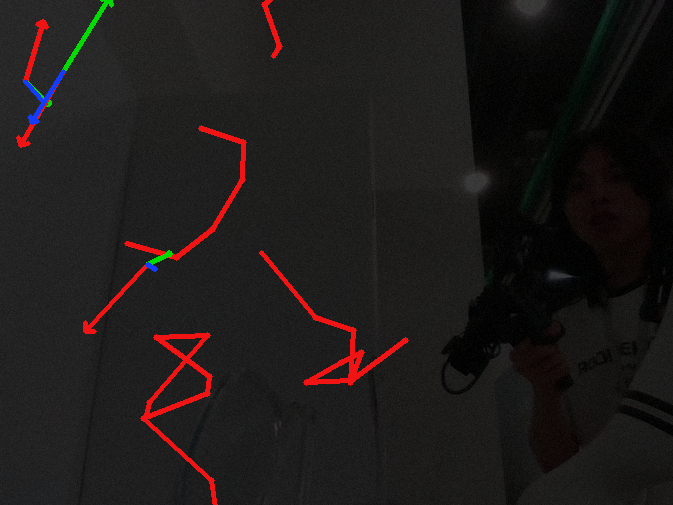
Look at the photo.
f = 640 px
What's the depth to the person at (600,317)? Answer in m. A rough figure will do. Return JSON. {"value_m": 1.13}
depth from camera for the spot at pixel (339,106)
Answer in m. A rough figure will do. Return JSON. {"value_m": 1.04}
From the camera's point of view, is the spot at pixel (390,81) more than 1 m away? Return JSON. {"value": true}
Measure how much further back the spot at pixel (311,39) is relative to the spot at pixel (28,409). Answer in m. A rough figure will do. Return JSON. {"value_m": 1.89}
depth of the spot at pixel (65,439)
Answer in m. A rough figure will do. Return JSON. {"value_m": 0.81}
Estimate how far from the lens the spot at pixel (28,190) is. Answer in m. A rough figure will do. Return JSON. {"value_m": 0.74}
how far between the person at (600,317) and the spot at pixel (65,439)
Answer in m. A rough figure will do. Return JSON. {"value_m": 0.88}
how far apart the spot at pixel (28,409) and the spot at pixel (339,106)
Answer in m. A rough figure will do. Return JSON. {"value_m": 0.63}
